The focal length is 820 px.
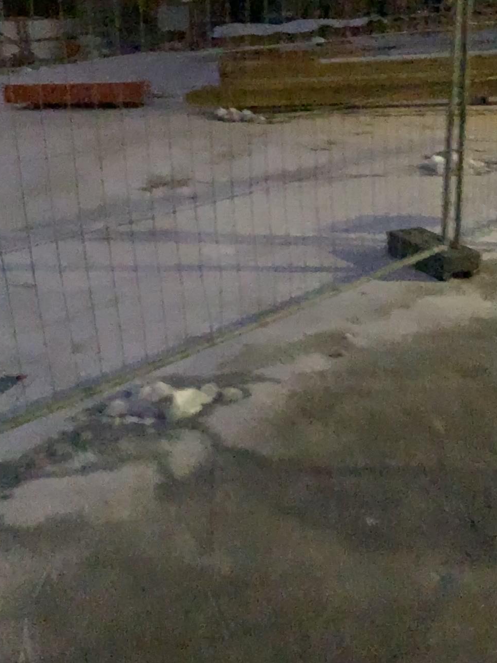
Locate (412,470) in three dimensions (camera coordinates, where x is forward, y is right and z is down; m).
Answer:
(2.75, 0.54, 0.46)

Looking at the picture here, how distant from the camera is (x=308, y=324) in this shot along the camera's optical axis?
3988 mm

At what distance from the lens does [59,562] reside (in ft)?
7.77

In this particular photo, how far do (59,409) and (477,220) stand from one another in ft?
8.96

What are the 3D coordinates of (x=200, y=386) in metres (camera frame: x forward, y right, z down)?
(3.42, -0.20, 0.23)

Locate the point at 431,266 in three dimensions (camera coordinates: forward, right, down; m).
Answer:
(4.48, 1.00, -0.36)

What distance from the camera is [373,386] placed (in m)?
3.35

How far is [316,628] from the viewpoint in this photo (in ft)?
6.85

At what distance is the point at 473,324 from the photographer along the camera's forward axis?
3918mm

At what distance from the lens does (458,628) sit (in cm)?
207

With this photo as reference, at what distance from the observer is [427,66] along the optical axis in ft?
13.2

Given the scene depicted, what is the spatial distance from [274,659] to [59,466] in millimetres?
1175

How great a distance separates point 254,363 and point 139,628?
65.3 inches

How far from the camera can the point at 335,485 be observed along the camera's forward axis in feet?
8.83

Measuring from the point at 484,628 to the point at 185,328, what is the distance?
225 cm

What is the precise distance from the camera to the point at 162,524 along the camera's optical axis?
253 centimetres
